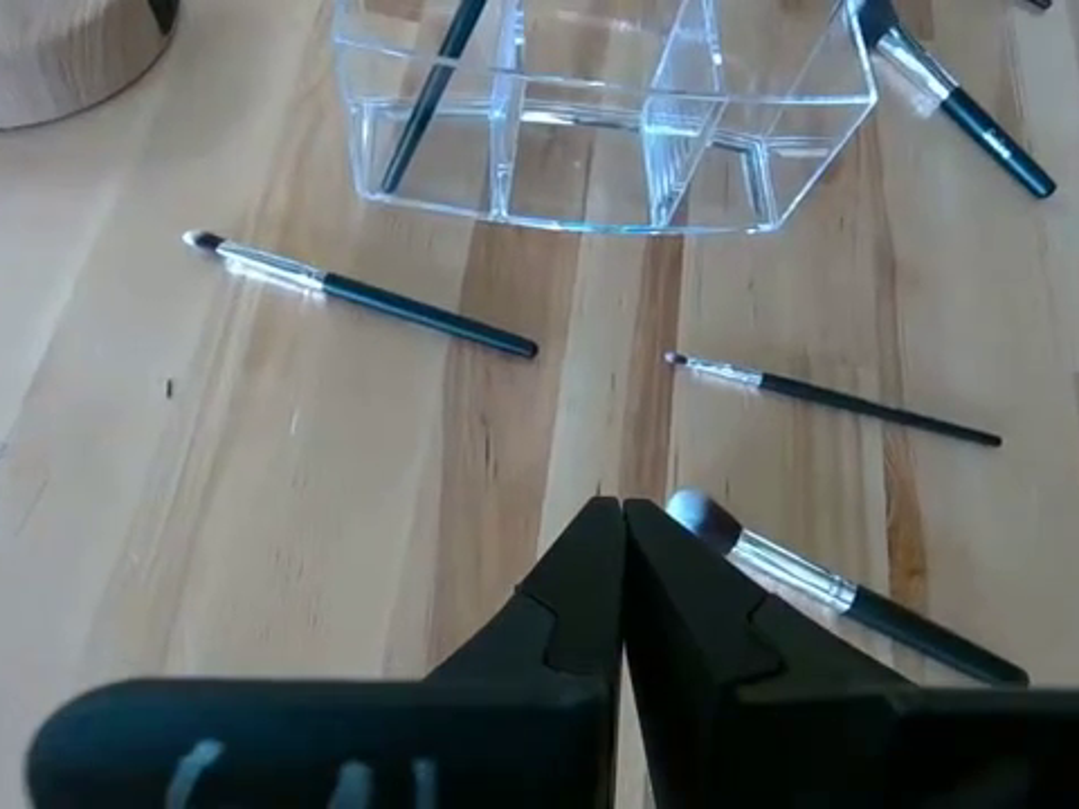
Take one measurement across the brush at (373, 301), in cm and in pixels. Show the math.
Real size ≈ 13.9 cm
Edges: (184, 240), (535, 354)
Size in pixels = √((535 - 184)² + (354 - 240)²) = 369 px
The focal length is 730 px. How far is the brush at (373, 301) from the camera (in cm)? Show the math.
Distance = focal length × real size / size in pixels = 730 × 13.9 / 369 = 27.5 cm
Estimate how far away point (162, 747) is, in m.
0.035
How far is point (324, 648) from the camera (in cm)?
23.0
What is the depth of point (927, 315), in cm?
32.0
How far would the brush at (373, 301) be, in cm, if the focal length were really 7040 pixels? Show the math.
Distance = focal length × real size / size in pixels = 7040 × 13.9 / 369 = 265.2 cm
